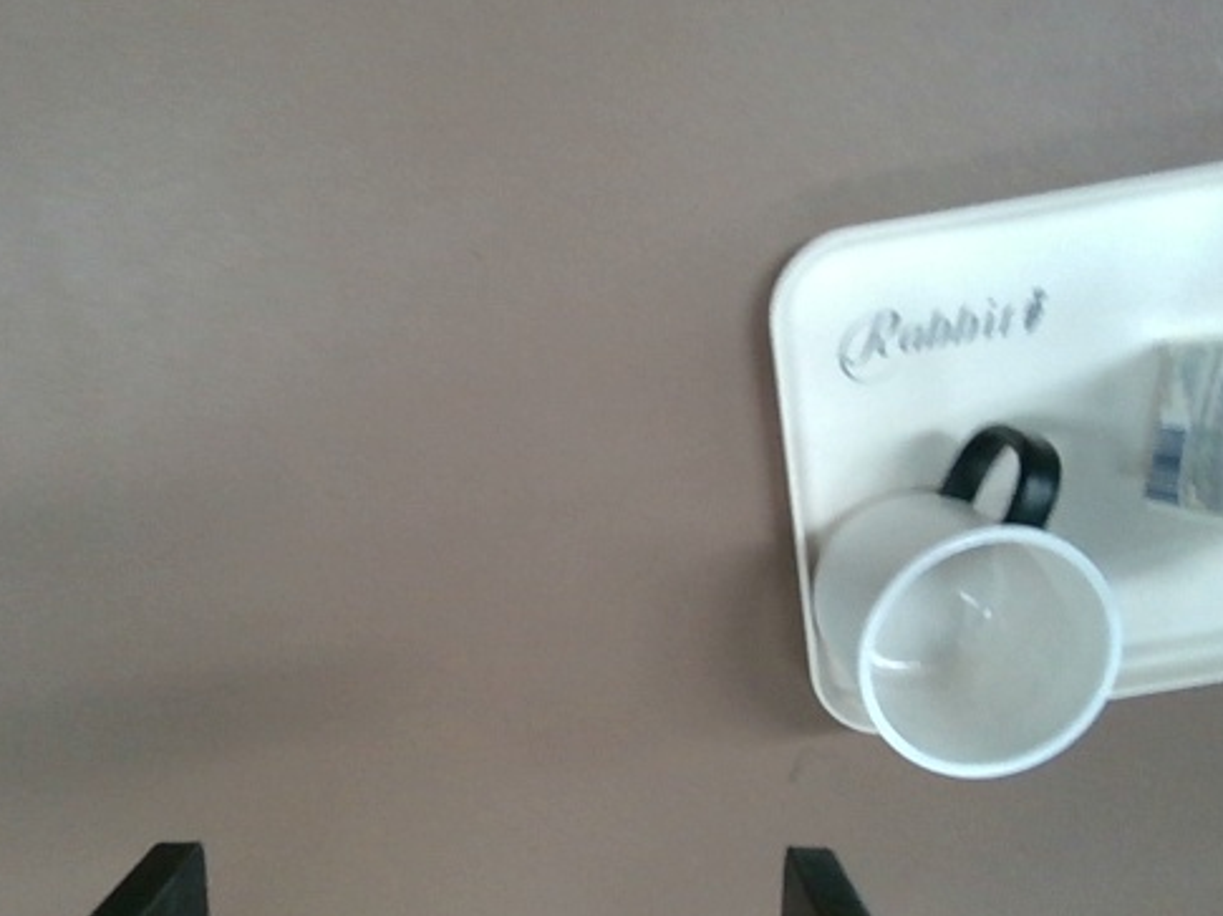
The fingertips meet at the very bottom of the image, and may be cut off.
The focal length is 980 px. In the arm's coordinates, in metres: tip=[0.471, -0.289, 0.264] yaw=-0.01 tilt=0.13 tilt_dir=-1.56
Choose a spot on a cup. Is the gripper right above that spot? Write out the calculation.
Cup: pixel (989, 657)
Going straight down, the gripper lands at: (529, 539)
Gap right in the picture ~ 0.200 m
Gap up in the picture ~ -0.053 m
Picture right, in the arm's axes = (cos(yaw), sin(yaw)) = (cos(-0.01), sin(-0.01)) = (1.000, -0.010)
Picture up, in the arm's axes = (-sin(yaw), cos(yaw)) = (0.010, 1.000)
Move = gap right * picture right + gap up * picture up = 0.200 * (1.000, -0.010) + (-0.053) * (0.010, 1.000) = (0.199, -0.055) m
Goal = tip + move = (0.471, -0.289) + (0.199, -0.055) = (0.670, -0.344) m
Length of the move = sqrt(0.199**2 + (-0.055)**2) = 0.206 m
Lined up (within 0.02 m)? 0.206 >= 0.02, so no
